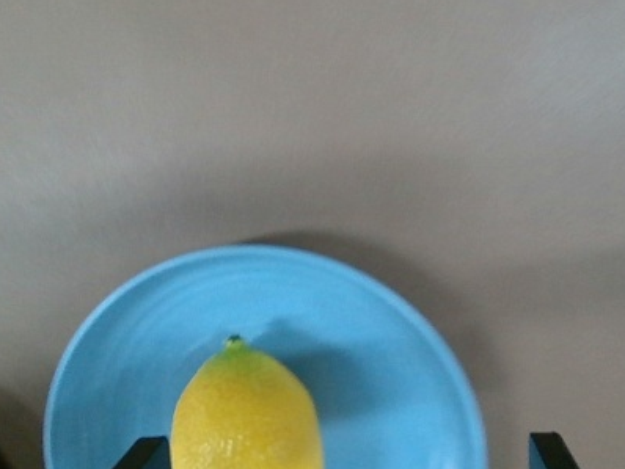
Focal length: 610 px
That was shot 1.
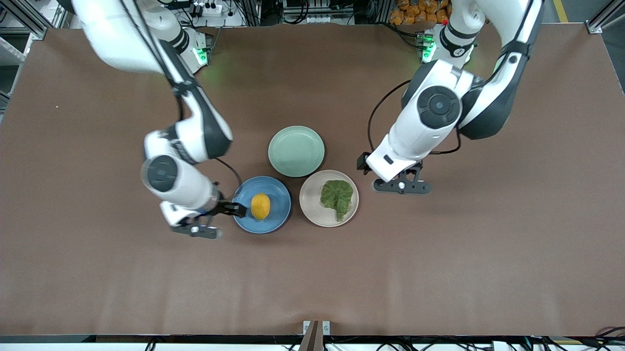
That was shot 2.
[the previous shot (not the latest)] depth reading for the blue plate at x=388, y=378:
276 millimeters
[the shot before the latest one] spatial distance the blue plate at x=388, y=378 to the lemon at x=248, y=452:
75 millimeters
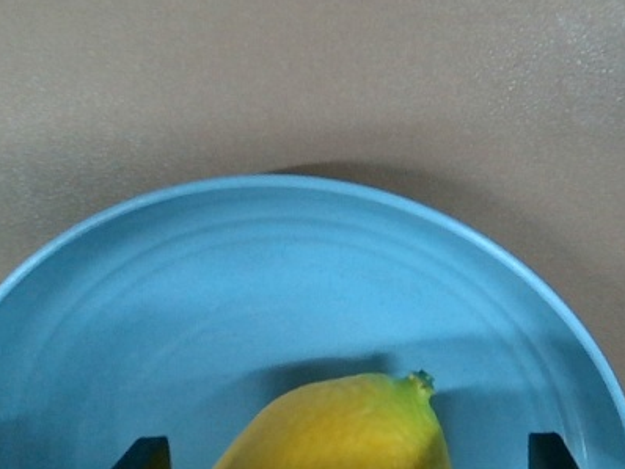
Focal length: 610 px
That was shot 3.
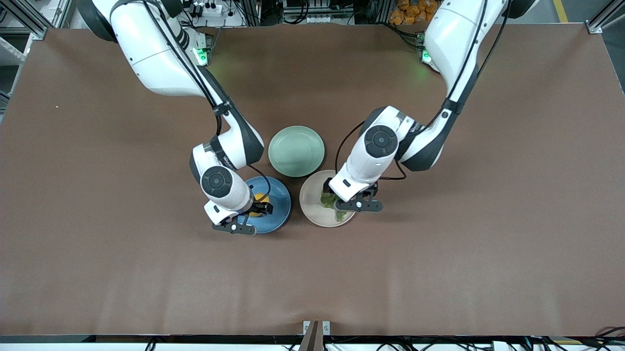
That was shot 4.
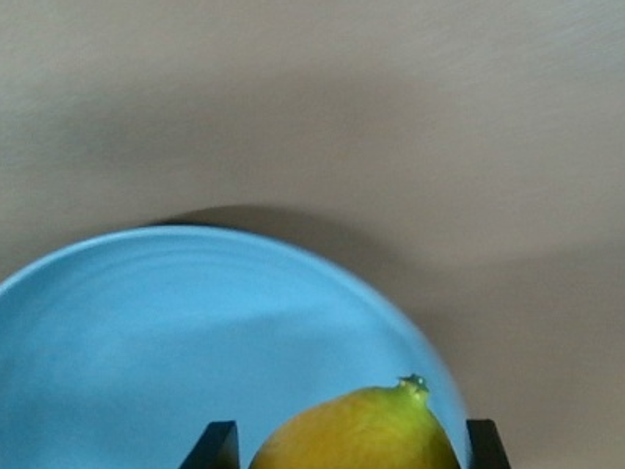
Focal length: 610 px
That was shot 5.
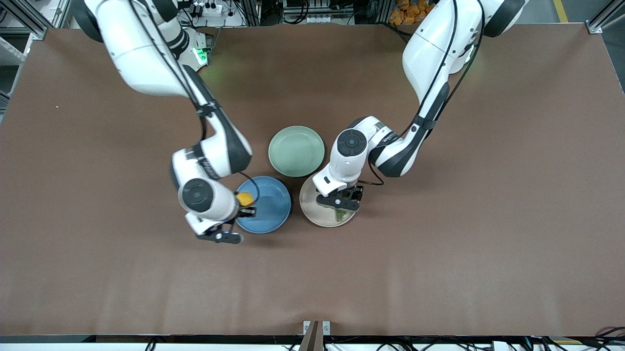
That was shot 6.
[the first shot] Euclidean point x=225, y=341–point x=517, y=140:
161 millimeters
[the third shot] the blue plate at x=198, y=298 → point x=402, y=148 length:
73 millimeters
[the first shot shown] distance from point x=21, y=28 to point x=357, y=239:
181 millimeters
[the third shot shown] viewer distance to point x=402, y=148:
170 millimeters
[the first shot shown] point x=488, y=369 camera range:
275 millimeters
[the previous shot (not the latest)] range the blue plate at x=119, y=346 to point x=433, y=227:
129 millimeters
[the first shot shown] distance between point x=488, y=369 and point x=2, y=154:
250 millimeters
